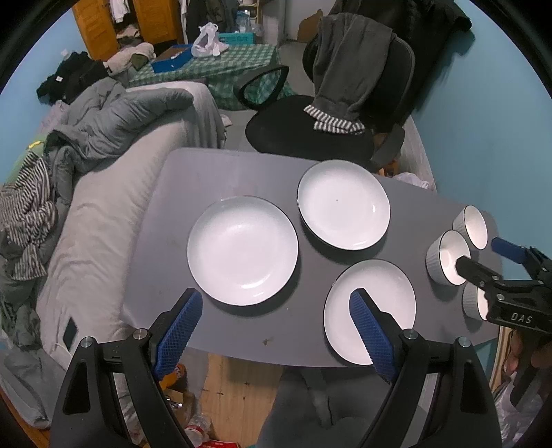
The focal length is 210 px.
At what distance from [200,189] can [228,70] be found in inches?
46.97

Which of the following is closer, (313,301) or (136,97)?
(313,301)

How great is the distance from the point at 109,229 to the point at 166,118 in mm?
531

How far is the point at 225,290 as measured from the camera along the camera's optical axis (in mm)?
299

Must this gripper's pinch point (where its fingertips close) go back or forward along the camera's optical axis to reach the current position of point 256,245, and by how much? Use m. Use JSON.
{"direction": "forward", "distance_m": 0.195}

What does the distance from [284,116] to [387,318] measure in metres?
0.80

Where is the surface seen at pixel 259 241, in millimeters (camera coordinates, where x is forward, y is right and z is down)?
(327, -23, 14)

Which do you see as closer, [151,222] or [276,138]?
[151,222]

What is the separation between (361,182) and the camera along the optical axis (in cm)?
33.9

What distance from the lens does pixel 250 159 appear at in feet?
1.27

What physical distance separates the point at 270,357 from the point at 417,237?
1.112 feet

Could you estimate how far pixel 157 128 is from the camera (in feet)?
2.40

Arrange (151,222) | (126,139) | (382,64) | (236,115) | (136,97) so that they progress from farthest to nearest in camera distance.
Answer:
1. (236,115)
2. (126,139)
3. (136,97)
4. (382,64)
5. (151,222)

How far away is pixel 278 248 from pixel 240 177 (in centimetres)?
15.1

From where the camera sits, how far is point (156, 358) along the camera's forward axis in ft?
0.19

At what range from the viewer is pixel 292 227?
304mm

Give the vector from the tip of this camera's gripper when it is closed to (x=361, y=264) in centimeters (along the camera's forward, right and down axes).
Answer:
(16.7, 12.9, 1.4)

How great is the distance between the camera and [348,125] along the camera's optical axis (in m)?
0.67

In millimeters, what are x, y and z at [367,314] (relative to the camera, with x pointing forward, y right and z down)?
(84, 42, 38)

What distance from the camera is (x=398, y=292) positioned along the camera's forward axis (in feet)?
0.96

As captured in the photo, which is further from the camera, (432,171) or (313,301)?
(432,171)

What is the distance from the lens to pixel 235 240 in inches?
12.90

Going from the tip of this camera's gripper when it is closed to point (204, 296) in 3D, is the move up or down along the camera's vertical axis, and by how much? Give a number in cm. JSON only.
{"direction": "down", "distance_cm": 6.6}

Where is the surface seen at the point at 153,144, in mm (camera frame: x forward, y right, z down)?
(708, -496, -356)

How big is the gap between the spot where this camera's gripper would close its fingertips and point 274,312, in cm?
19.2

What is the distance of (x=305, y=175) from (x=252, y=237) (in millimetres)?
133

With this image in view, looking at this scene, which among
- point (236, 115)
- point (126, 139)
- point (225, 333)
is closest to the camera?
point (225, 333)
